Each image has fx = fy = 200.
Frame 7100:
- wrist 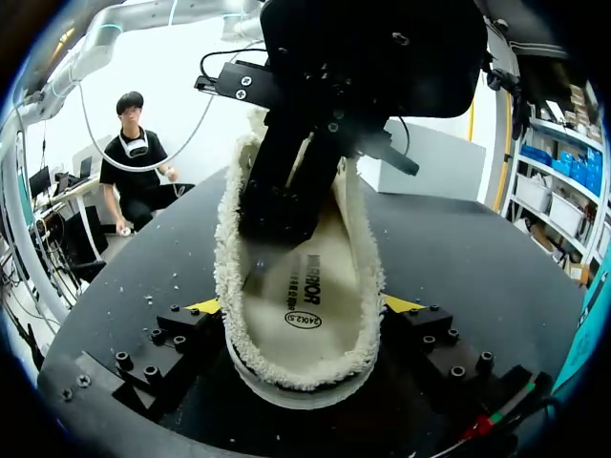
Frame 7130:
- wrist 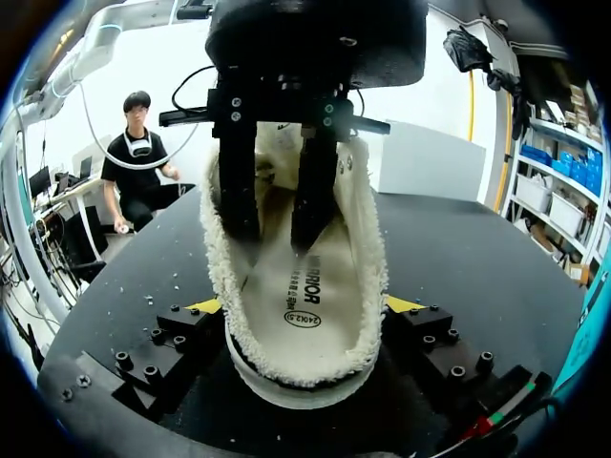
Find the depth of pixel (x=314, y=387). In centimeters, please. 5.2
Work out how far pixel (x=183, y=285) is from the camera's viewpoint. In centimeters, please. 13.4
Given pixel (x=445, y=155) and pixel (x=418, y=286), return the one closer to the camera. pixel (x=418, y=286)
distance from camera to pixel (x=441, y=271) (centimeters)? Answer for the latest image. 15.7
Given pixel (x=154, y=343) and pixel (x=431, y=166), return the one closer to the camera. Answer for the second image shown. pixel (x=154, y=343)
